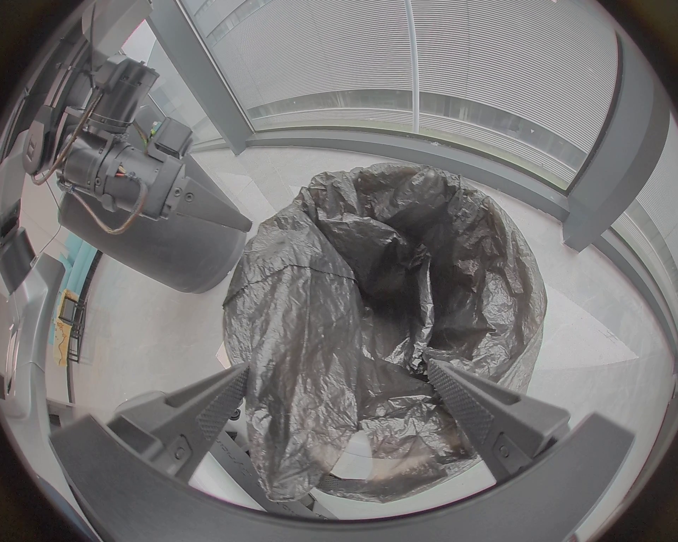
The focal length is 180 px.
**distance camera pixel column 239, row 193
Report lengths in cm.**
~64.6 centimeters

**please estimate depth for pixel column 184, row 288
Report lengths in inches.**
~16.3 inches

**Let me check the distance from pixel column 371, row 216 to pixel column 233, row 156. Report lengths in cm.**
~111.8 centimeters

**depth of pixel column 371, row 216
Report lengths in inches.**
~7.0 inches

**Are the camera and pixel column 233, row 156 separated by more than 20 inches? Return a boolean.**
true

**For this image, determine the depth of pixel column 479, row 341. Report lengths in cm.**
~10.5 centimeters

